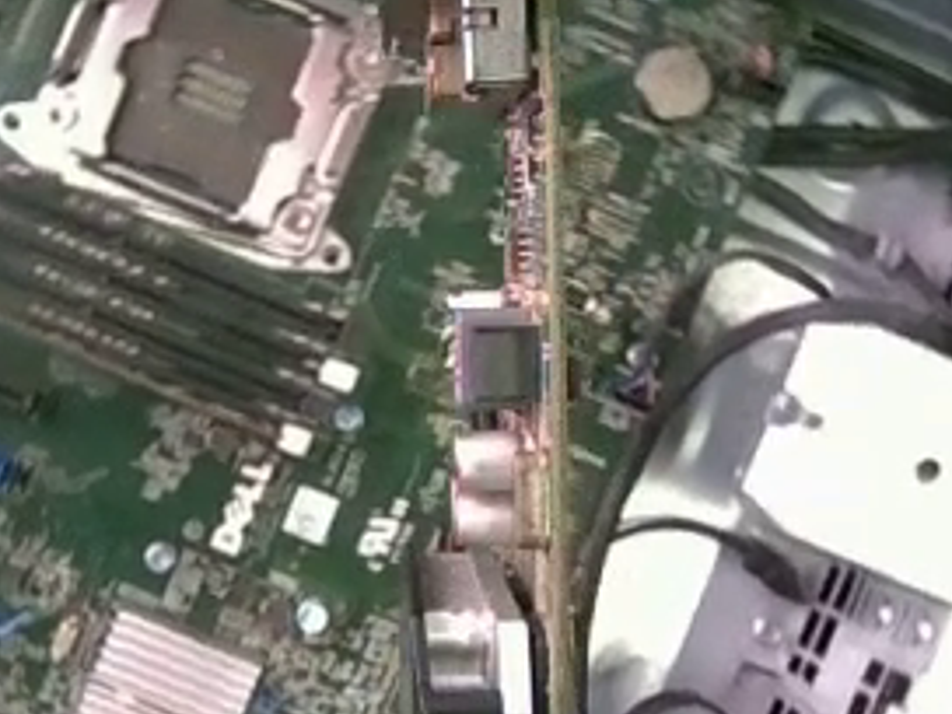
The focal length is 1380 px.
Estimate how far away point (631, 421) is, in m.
0.375
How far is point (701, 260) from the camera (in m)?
0.377
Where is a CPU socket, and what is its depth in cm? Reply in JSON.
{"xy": [204, 99], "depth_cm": 37.0}
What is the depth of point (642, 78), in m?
0.372
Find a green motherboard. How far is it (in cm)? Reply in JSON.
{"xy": [197, 474], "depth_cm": 37.2}
